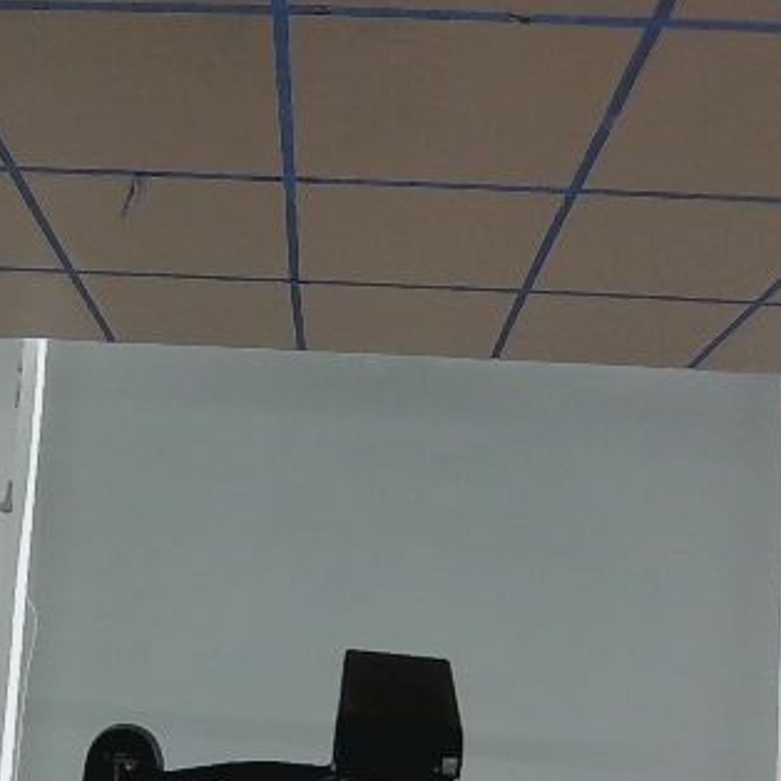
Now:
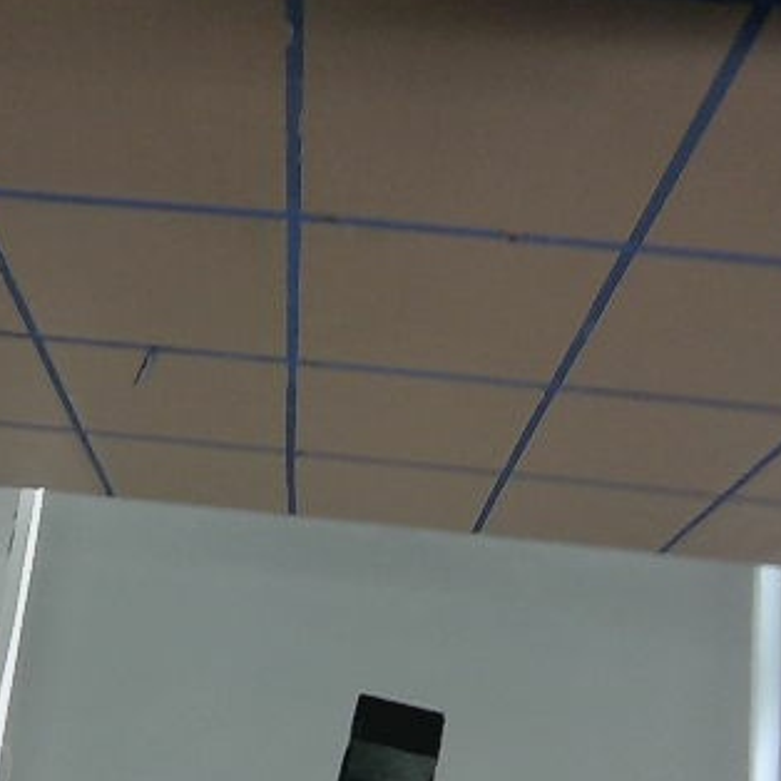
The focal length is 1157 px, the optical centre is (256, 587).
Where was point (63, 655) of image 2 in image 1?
[80, 507]
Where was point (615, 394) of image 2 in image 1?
[641, 195]
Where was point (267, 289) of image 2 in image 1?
[256, 98]
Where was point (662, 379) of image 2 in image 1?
[692, 175]
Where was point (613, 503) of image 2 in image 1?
[639, 317]
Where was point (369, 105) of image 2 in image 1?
out of view
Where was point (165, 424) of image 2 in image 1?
[160, 258]
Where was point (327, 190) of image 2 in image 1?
out of view
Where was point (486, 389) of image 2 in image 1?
[500, 198]
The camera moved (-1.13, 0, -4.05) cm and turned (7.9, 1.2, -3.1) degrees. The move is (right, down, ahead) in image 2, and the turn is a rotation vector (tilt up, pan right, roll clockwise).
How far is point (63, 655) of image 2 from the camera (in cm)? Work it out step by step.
In image 1: (80, 507)
Lens distortion: small
Without the rotation = (80, 507) rotated by (-7.9, -1.2, 3.1) degrees = (55, 657)
Shift in x = 55 - 63 = -8 px, too small to triangulate
Depth by eye ≈ 258.3 cm
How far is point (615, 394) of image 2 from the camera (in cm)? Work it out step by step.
In image 1: (641, 195)
Lens distortion: small
Without the rotation = (641, 195) rotated by (-7.9, -1.2, 3.1) degrees = (617, 387)
Shift in y = 387 - 394 = -7 px, too small to triangulate
Depth by eye ≈ 104.9 cm
